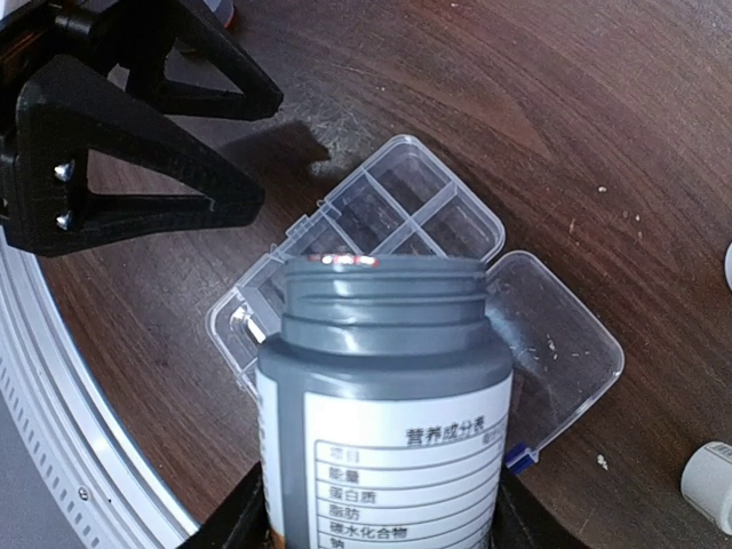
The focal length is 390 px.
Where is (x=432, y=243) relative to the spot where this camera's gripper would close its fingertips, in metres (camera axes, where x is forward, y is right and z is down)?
(0.070, 0.024, -0.067)

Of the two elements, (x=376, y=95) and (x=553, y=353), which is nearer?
(x=553, y=353)

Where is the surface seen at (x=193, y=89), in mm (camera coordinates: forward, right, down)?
(157, -84, -86)

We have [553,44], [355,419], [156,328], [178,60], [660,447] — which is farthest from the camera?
[178,60]

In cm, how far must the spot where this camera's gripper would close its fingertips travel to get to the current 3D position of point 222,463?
12.4

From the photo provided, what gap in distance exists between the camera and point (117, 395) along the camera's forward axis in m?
0.196

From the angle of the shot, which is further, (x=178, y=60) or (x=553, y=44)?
(x=178, y=60)

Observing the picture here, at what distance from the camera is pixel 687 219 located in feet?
0.468

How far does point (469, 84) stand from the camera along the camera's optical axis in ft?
0.569

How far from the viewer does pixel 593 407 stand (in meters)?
0.144

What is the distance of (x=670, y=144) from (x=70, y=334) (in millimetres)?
380

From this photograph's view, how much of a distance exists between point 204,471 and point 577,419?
188 millimetres

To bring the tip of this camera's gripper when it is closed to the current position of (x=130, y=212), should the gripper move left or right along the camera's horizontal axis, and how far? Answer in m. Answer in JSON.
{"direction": "left", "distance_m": 0.081}

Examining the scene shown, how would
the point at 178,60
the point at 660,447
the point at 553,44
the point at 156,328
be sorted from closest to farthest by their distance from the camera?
the point at 660,447 < the point at 553,44 < the point at 156,328 < the point at 178,60

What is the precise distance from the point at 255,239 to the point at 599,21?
22.7 centimetres

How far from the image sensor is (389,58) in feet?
0.604

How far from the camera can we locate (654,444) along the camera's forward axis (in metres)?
0.134

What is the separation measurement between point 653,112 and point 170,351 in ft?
0.939

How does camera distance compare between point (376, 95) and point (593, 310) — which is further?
point (376, 95)

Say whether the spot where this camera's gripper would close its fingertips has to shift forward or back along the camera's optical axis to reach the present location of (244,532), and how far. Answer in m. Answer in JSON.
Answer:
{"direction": "back", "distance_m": 0.029}

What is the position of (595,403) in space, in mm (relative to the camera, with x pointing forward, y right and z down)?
(144, 98, 57)

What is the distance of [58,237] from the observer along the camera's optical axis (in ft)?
0.314

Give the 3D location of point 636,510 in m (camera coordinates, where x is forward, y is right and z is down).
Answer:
(0.131, 0.127, 0.114)

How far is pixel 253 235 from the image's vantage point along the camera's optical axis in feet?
0.612

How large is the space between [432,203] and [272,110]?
0.083 metres

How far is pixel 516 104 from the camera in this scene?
167mm
